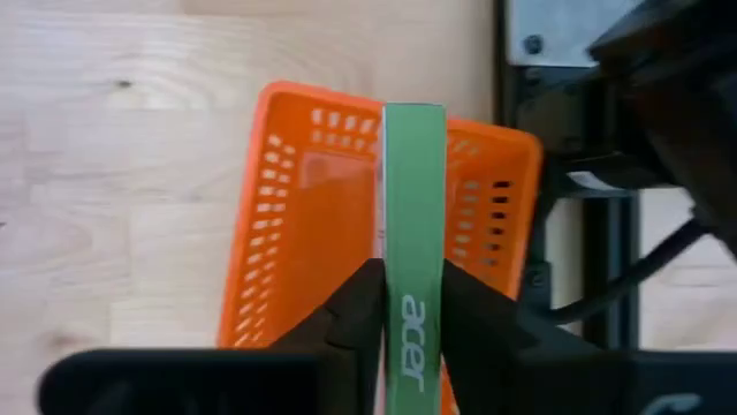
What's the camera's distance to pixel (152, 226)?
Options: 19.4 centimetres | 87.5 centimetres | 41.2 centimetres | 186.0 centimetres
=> 19.4 centimetres
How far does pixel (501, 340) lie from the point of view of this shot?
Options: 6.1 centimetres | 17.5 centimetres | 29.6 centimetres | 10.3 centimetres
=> 6.1 centimetres
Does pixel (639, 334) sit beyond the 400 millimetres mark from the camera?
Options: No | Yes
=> No
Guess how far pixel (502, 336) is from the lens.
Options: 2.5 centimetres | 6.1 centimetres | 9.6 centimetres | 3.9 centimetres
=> 6.1 centimetres
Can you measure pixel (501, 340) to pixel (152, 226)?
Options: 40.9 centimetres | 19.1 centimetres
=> 19.1 centimetres
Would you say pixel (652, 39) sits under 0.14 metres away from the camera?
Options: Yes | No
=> Yes
